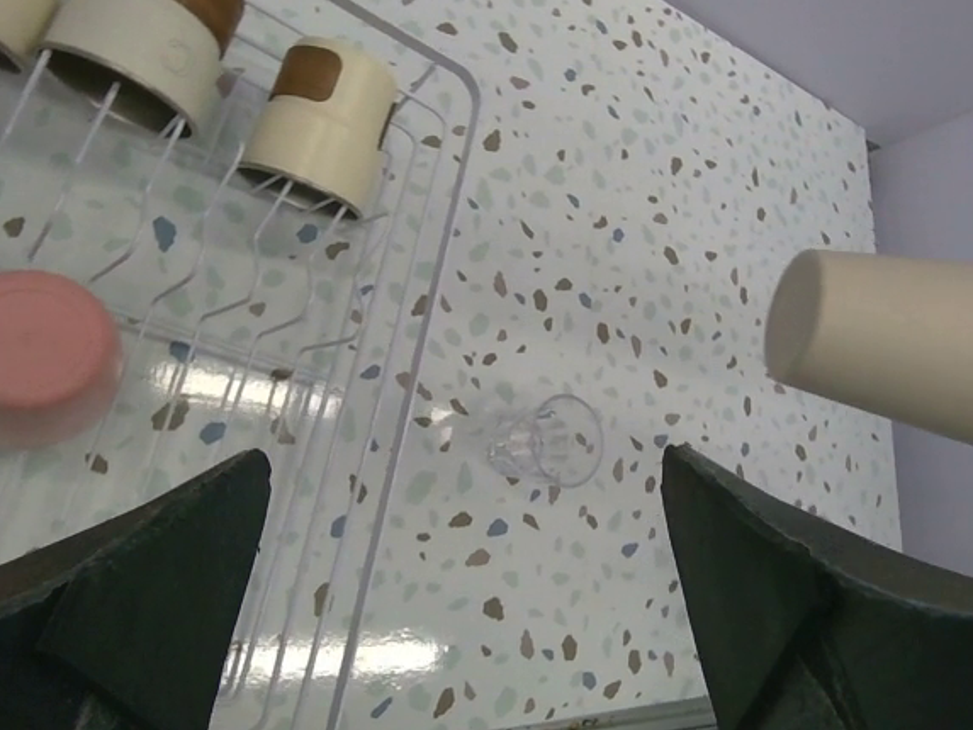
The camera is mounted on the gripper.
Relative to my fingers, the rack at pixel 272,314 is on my left.
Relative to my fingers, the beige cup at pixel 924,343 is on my right.
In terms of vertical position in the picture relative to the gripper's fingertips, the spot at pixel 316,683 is further down.
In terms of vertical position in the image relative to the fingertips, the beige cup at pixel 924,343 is further up.
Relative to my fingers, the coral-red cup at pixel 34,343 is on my left.
